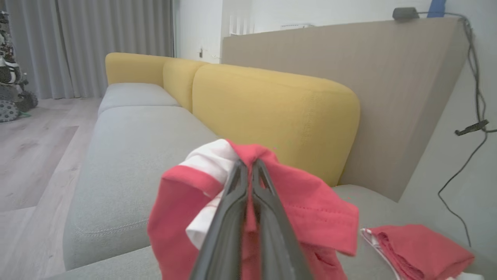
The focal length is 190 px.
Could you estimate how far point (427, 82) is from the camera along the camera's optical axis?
1.801 feet

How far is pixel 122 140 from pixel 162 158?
0.843 feet

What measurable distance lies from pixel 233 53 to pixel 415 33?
122.5 cm

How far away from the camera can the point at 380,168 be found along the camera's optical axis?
2.248ft

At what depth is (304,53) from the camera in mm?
923

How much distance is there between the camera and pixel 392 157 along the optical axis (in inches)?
25.55

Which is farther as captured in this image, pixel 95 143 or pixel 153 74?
pixel 153 74

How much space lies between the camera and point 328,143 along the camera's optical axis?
63.2 centimetres

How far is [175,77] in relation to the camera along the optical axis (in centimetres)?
178.9

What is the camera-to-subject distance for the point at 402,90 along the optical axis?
0.605 metres

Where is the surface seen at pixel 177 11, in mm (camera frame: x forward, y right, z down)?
(2630, -993, -1946)

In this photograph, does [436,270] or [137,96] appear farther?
[137,96]

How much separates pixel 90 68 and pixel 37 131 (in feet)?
5.130

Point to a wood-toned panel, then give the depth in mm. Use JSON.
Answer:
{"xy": [348, 66], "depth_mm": 743}

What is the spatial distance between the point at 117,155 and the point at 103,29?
3005mm

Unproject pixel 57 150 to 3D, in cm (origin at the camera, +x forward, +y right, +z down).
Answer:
(130.0, -136.4, 1.7)

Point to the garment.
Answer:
[310,209]

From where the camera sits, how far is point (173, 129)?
938mm

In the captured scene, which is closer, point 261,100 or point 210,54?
point 261,100

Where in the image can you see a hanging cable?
(465,128)
